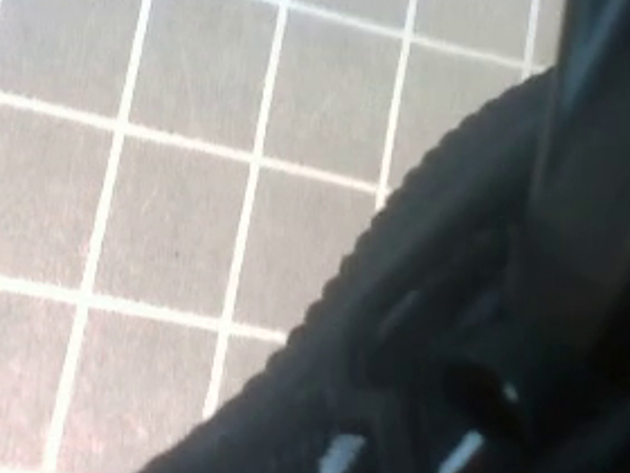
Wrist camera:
The spot at [165, 84] sits 376 mm from the camera.
The range from the camera to the spot at [235, 118] is 381 mm.
The distance between the lens and the spot at [334, 82] is 393 mm.
